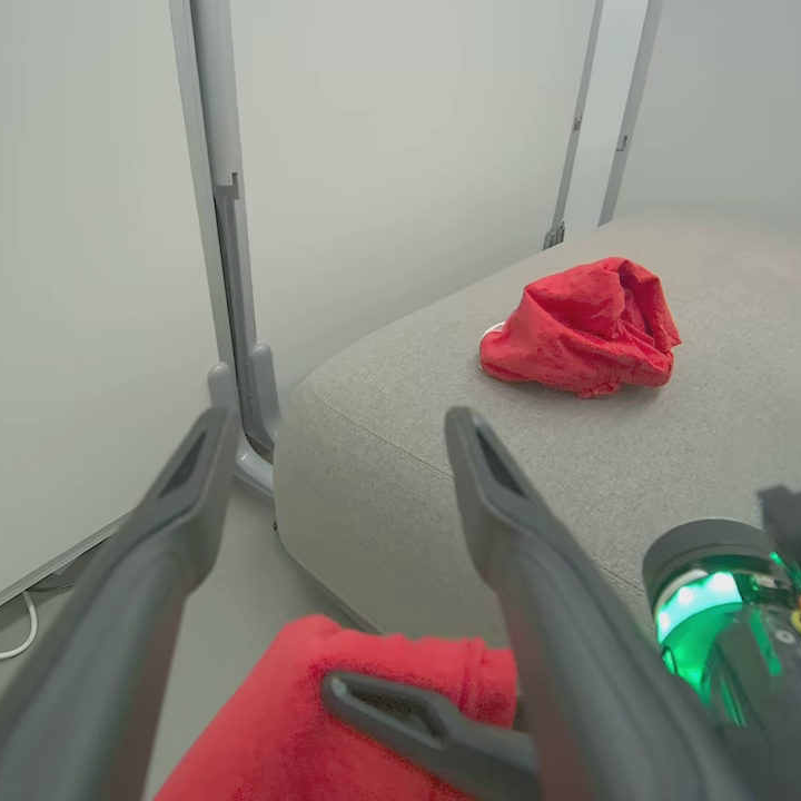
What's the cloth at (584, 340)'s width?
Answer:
Around 11.2 centimetres.
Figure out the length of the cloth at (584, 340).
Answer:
Around 16.8 centimetres.
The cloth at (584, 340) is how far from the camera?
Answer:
Around 44.8 centimetres.
